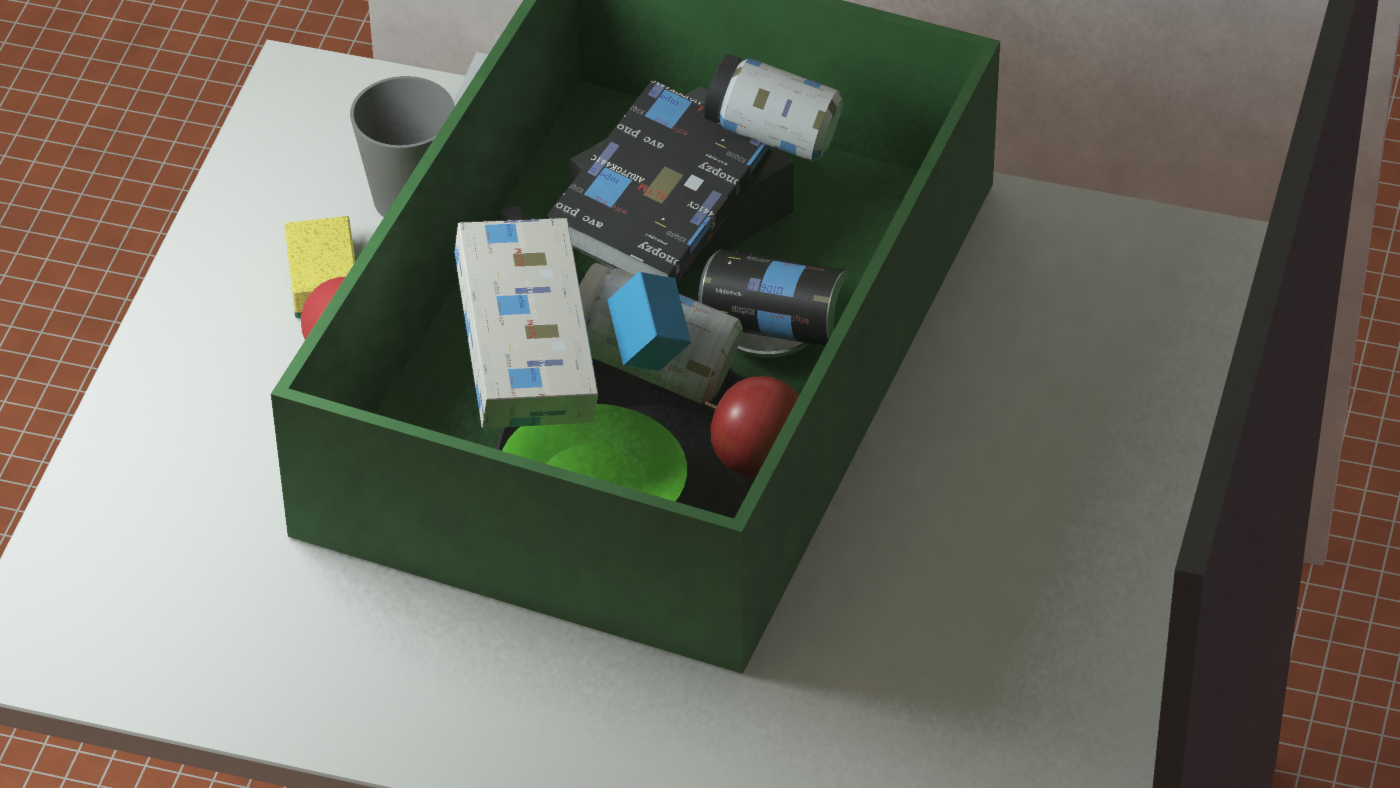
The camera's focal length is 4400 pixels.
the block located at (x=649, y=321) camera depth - 3.5 m.
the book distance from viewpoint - 3.7 m.
